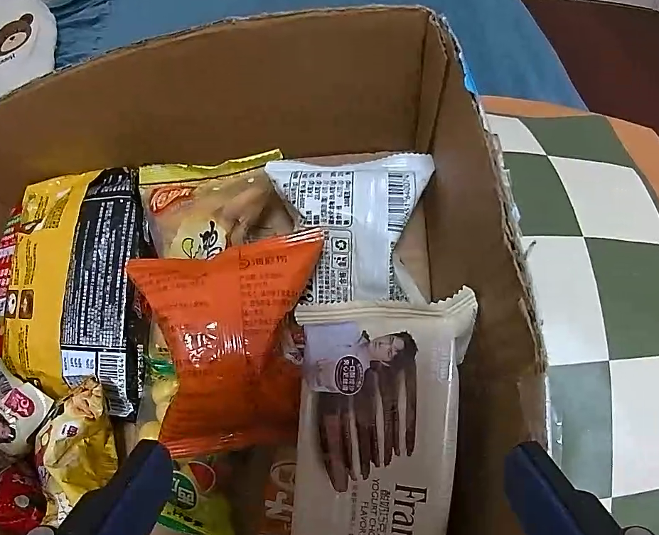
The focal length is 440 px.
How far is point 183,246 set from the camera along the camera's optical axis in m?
0.220

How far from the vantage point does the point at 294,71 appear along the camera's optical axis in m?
0.204

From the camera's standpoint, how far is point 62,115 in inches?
8.42

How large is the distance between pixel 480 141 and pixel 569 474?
172mm

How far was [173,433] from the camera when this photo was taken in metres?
0.173

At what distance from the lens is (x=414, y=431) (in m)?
0.140

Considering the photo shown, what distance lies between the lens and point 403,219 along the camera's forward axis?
0.665 ft

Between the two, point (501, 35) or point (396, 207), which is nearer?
point (396, 207)

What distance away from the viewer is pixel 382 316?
160 millimetres

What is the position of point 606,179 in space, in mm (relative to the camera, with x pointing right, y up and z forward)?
(194, 69, 262)

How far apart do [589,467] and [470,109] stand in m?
0.186

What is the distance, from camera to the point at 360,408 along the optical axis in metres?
0.153

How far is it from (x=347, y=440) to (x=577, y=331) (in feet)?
0.478

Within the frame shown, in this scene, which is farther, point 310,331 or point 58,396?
point 58,396

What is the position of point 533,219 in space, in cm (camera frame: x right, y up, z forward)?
(12.2, 3.1, 24.4)

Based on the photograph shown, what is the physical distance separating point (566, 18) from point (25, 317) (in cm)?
197.7

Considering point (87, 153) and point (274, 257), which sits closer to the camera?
point (274, 257)

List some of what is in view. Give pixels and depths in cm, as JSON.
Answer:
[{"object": "cardboard box", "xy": [227, 76], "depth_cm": 20.5}, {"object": "cream Franzzi cookie pack", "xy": [377, 445], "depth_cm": 14.5}]
